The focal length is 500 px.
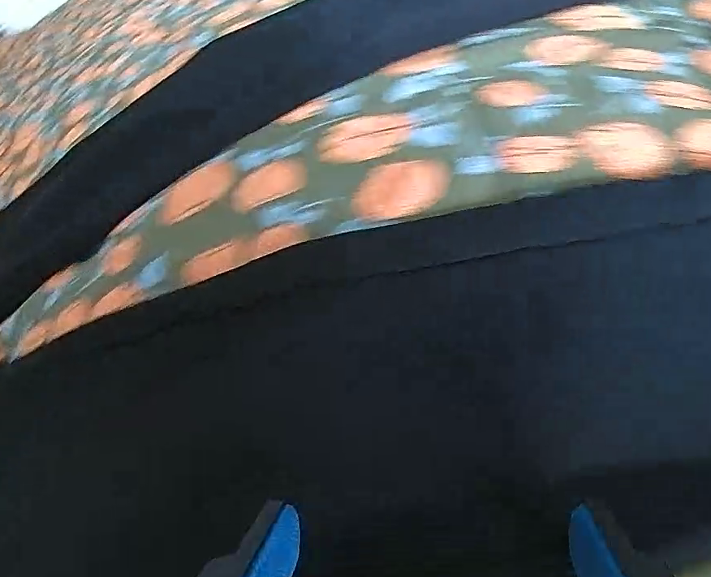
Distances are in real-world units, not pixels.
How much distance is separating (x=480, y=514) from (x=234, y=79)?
1.140ft

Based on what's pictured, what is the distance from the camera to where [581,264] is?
0.534 ft

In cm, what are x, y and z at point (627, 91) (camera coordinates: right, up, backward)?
(13.3, 10.9, -21.8)

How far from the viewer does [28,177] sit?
19.24 inches

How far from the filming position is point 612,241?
16.4 centimetres

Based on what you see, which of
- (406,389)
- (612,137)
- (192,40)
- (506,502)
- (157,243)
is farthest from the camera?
(192,40)

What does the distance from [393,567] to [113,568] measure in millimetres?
124

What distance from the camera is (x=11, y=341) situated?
0.995 ft

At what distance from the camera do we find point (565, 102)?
0.226m

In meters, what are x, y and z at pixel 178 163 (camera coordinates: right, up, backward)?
(-0.121, 0.088, -0.320)

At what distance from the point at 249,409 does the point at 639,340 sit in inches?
5.43

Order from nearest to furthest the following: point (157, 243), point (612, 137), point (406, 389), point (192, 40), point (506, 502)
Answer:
point (506, 502)
point (406, 389)
point (612, 137)
point (157, 243)
point (192, 40)

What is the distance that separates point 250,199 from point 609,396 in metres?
0.202

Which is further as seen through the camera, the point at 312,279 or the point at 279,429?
the point at 312,279

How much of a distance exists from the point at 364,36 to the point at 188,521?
32.0 centimetres

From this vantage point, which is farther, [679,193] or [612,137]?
[612,137]

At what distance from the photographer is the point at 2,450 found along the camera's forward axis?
233 millimetres

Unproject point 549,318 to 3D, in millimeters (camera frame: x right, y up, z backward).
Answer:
(63, -9, -155)

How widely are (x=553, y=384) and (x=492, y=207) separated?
81 millimetres

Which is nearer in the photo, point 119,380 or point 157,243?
point 119,380

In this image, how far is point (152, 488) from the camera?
0.587 ft

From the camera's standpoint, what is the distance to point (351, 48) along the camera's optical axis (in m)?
0.329

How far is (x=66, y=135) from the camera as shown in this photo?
49.0 cm
